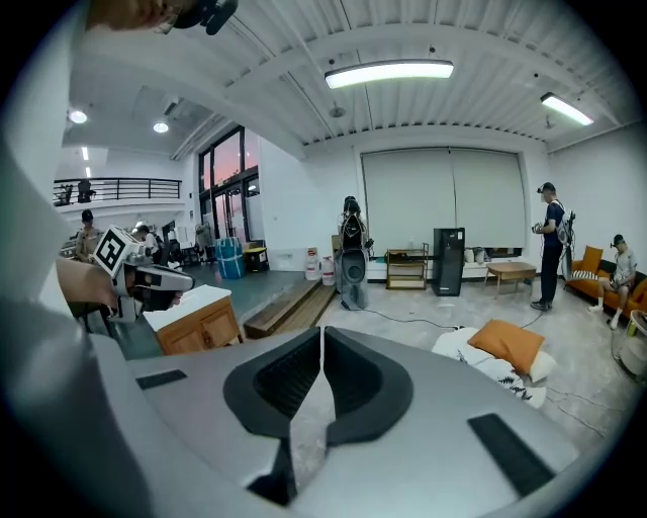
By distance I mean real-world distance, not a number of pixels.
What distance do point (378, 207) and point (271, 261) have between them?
2.628 m

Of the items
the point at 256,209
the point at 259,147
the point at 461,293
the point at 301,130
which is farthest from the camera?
the point at 256,209

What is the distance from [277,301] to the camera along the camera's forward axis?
2061 mm

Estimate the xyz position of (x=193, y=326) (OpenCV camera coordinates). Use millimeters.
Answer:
(-853, 455, 758)

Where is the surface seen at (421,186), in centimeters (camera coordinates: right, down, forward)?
(176.2, -128.0, 242.3)

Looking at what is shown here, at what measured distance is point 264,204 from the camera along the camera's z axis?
348.8cm

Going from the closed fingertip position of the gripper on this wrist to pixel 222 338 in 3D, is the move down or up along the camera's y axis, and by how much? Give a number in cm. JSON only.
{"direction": "down", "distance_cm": 56.6}

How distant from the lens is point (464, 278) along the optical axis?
2277 millimetres

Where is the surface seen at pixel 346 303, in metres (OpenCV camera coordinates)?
(0.314, 0.713, 2.252)

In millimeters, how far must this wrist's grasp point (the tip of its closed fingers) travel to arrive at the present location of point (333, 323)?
1879

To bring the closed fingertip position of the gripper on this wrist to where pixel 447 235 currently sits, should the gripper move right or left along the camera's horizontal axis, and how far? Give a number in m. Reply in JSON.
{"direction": "right", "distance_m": 1.748}

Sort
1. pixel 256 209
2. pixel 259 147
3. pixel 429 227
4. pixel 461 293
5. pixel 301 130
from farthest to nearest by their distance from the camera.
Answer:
pixel 256 209 > pixel 259 147 > pixel 429 227 > pixel 301 130 > pixel 461 293

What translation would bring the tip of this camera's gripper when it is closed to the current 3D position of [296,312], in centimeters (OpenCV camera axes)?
(-37.9, 70.1, 186.3)

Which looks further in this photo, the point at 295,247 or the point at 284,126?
the point at 295,247

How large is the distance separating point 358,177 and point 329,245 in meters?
1.430

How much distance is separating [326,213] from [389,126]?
205.6 cm

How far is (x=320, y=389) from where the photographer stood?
95.5cm

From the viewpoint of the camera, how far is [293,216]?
324.6 centimetres

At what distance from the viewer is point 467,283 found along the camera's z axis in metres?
2.212

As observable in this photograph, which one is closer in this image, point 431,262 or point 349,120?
point 349,120

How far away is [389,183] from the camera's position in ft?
8.569

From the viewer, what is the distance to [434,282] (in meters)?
2.245

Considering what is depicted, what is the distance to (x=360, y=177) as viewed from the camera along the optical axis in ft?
8.720

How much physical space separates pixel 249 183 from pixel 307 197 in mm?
2232

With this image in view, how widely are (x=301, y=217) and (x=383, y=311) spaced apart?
2388 mm

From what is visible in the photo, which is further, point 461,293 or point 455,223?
point 455,223

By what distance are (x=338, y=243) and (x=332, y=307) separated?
1260 millimetres
